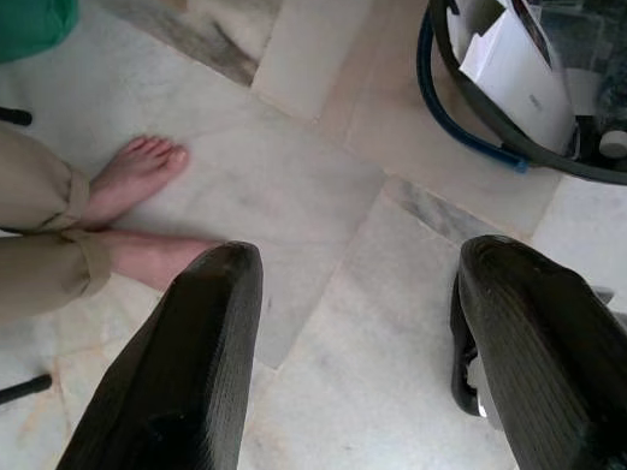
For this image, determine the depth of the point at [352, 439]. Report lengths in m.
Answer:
Around 0.647 meters.
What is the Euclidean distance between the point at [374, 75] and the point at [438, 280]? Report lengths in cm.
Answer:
Straight line: 28.7 centimeters.
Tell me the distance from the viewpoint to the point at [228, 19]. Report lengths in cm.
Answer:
Roughly 69.4 centimeters.
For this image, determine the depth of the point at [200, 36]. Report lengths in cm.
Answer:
It's 70.8 centimeters away.
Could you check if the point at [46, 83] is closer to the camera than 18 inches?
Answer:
nope
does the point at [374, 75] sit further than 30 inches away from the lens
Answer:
nope
